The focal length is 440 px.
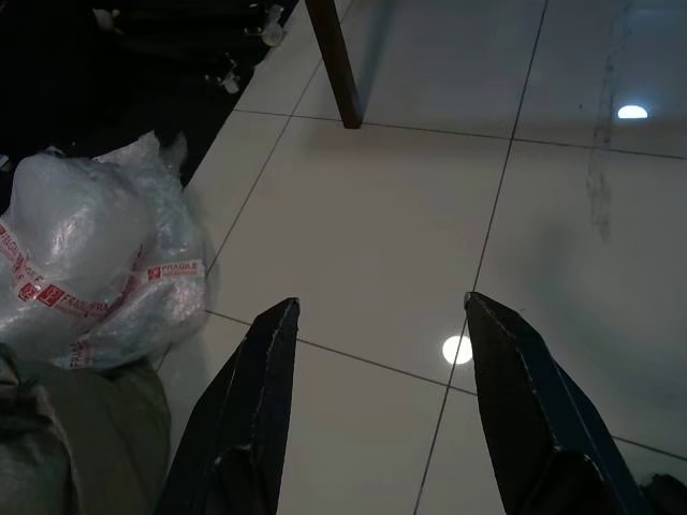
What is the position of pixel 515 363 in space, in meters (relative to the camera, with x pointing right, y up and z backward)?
(0.032, -0.020, -0.083)

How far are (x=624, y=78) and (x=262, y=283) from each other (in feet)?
2.92

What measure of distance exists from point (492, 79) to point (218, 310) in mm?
807

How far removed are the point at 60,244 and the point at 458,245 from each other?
704 millimetres

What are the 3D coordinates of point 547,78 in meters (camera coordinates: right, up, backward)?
(0.454, 0.403, -0.995)

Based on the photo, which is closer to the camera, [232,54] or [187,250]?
[187,250]

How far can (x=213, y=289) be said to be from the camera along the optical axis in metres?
0.93

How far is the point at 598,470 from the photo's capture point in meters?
0.06

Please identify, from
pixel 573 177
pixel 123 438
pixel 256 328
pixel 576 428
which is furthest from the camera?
pixel 573 177

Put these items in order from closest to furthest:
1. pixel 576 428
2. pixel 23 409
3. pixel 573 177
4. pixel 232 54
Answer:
pixel 576 428 → pixel 23 409 → pixel 573 177 → pixel 232 54

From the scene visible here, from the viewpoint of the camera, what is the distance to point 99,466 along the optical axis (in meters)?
0.61

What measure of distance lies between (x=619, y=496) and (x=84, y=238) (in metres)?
0.83

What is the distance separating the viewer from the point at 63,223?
0.74 metres

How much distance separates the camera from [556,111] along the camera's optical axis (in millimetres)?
950

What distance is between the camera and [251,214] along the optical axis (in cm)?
99.7

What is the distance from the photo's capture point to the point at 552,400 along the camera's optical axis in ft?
0.24

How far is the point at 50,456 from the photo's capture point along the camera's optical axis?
55.9cm

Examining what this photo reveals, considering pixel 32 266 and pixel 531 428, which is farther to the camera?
pixel 32 266

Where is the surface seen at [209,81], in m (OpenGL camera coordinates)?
(-0.350, 0.449, -1.123)

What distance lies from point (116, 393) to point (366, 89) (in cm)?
86.5

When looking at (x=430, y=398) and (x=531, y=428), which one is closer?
(x=531, y=428)

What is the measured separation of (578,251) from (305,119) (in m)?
0.69

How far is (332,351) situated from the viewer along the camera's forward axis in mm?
812
